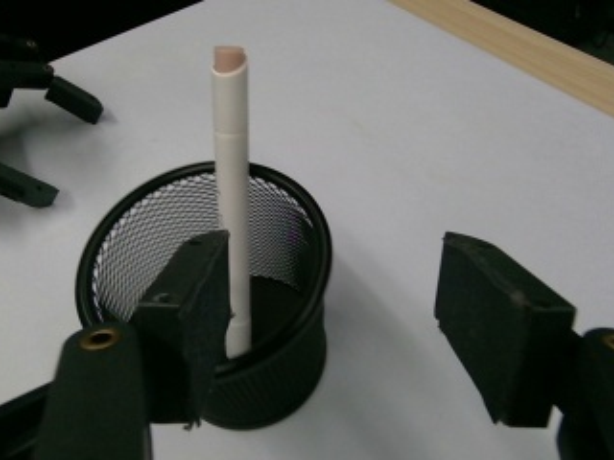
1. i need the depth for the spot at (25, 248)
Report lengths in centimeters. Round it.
It's roughly 27 centimeters from the lens.
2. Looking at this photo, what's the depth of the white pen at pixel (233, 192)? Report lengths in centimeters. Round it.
16 centimeters from the camera.
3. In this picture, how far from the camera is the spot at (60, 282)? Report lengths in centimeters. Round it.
Roughly 25 centimeters from the viewpoint.
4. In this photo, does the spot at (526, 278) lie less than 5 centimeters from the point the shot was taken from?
nope
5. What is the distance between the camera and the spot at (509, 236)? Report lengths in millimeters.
Looks like 262 millimeters.
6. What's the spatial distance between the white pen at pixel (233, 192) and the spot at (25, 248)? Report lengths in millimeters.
Close to 199 millimeters.
